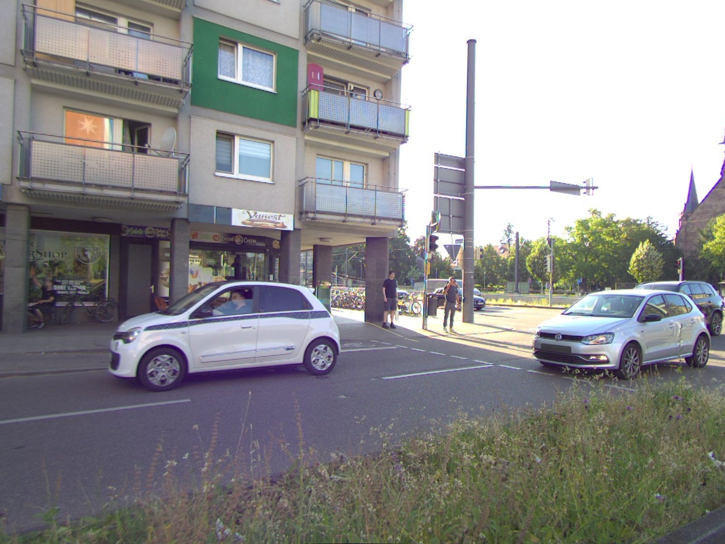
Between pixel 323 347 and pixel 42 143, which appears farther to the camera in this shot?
pixel 42 143

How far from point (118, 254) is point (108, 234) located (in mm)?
681

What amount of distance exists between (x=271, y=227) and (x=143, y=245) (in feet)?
13.9

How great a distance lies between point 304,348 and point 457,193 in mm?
13852

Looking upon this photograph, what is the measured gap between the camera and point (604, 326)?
763cm

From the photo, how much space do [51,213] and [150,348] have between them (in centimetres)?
975

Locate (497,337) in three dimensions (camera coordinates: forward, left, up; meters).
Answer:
(12.74, -3.85, -1.81)

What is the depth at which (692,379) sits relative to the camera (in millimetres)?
7121

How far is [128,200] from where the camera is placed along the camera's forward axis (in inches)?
464

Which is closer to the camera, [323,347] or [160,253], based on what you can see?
[323,347]

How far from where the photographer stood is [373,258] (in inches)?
662

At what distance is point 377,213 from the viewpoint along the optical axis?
15.3 m

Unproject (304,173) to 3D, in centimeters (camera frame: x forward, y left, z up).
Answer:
(1426, 186, 301)

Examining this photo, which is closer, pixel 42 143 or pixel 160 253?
pixel 42 143

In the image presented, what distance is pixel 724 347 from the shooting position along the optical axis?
11.0 meters

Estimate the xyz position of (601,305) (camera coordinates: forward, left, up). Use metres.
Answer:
(9.61, -5.12, -0.70)

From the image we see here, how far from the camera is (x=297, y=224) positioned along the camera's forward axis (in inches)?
580

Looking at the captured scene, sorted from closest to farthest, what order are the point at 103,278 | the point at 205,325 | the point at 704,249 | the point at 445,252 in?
the point at 205,325 → the point at 103,278 → the point at 445,252 → the point at 704,249

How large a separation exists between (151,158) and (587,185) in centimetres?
2018

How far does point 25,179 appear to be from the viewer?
407 inches

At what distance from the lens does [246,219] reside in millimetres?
13778

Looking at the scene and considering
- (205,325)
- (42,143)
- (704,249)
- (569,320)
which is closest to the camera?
(205,325)

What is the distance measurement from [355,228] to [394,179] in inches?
101
